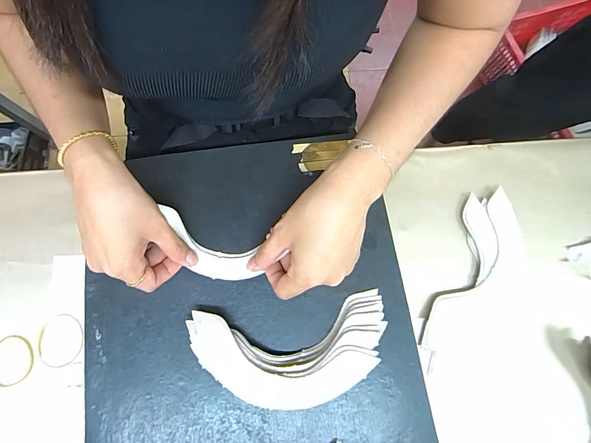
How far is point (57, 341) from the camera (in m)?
0.333
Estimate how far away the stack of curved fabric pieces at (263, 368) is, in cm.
30.0
